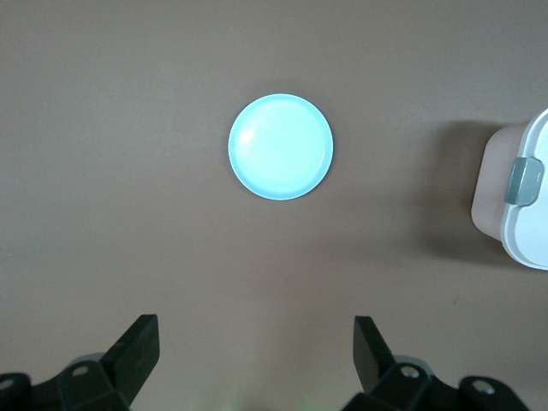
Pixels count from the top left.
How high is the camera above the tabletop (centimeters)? 61.7 cm
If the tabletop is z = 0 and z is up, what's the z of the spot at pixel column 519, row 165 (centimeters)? 15.6 cm
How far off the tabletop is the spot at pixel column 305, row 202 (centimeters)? 0.0 cm
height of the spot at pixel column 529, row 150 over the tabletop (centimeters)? 15.5 cm
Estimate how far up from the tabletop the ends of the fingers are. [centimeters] 46.4 cm
